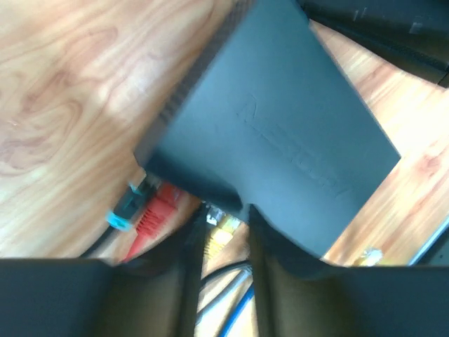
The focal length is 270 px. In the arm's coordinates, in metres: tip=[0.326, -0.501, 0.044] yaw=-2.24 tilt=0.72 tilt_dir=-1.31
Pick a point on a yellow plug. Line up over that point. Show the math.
Yellow plug: pixel (220, 232)
Going straight down, the gripper lands at: (227, 208)
Offset right in the image ~ 0.003 m
Offset up in the image ~ -0.022 m
Image right, in the arm's axes = (cos(yaw), sin(yaw)) = (cos(-2.24), sin(-2.24)) = (-0.620, -0.784)
Image up, in the arm's axes = (-sin(yaw), cos(yaw)) = (0.784, -0.620)
Move = offset right * image right + offset up * image up = 0.003 * (-0.620, -0.784) + (-0.022) * (0.784, -0.620) = (-0.019, 0.011) m
Target = tip + move = (0.326, -0.501) + (-0.019, 0.011) = (0.307, -0.490) m
Distance to move = sqrt((-0.019)**2 + 0.011**2) = 0.022 m
Lined up already (within 0.02 m)? 0.022 >= 0.02, so no
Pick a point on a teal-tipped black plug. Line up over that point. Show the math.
Teal-tipped black plug: pixel (125, 210)
Going straight down, the gripper lands at: (227, 208)
Offset right in the image ~ -0.050 m
Offset up in the image ~ 0.000 m
Image right, in the arm's axes = (cos(yaw), sin(yaw)) = (cos(-2.24), sin(-2.24)) = (-0.620, -0.784)
Image up, in the arm's axes = (-sin(yaw), cos(yaw)) = (0.784, -0.620)
Move = offset right * image right + offset up * image up = -0.050 * (-0.620, -0.784) + 0.000 * (0.784, -0.620) = (0.031, 0.039) m
Target = tip + move = (0.326, -0.501) + (0.031, 0.039) = (0.357, -0.462) m
Distance to move = sqrt(0.031**2 + 0.039**2) = 0.050 m
Lined up already (within 0.02 m)? 0.050 >= 0.02, so no
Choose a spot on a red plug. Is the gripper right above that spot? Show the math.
Red plug: pixel (151, 213)
Going straight down, the gripper lands at: (227, 208)
Offset right in the image ~ -0.037 m
Offset up in the image ~ -0.004 m
Image right, in the arm's axes = (cos(yaw), sin(yaw)) = (cos(-2.24), sin(-2.24)) = (-0.620, -0.784)
Image up, in the arm's axes = (-sin(yaw), cos(yaw)) = (0.784, -0.620)
Move = offset right * image right + offset up * image up = -0.037 * (-0.620, -0.784) + (-0.004) * (0.784, -0.620) = (0.020, 0.031) m
Target = tip + move = (0.326, -0.501) + (0.020, 0.031) = (0.346, -0.470) m
Distance to move = sqrt(0.020**2 + 0.031**2) = 0.037 m
Lined up (within 0.02 m)? 0.037 >= 0.02, so no
